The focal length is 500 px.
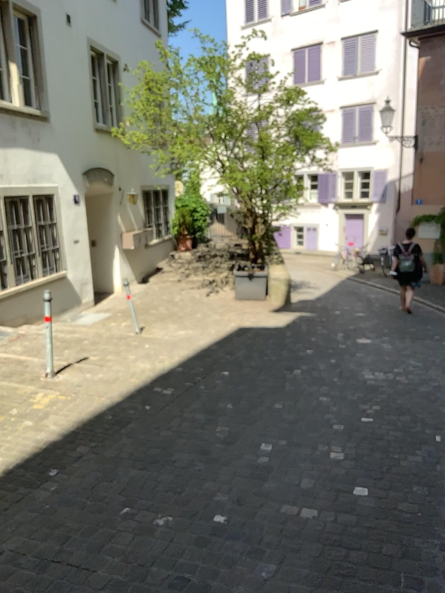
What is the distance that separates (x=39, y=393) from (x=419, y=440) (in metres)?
3.18

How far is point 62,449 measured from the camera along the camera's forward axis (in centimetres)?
349

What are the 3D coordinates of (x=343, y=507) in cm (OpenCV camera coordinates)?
(65, 116, 274)

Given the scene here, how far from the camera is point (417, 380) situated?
4898 millimetres

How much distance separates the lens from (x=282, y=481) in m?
3.02

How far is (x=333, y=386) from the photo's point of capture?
480 centimetres

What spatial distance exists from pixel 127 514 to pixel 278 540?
2.72ft

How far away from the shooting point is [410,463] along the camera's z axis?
323cm

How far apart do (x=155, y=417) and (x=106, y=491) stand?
1.13 m

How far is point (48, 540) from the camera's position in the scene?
251cm

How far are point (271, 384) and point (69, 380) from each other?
1974 millimetres

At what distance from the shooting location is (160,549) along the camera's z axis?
2418 mm

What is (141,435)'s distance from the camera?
3.72 meters

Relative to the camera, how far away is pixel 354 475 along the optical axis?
3088 mm

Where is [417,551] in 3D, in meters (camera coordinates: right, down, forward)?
(0.91, 1.21, 2.37)

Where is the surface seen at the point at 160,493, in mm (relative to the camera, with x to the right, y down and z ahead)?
(-370, 1158, 2922)
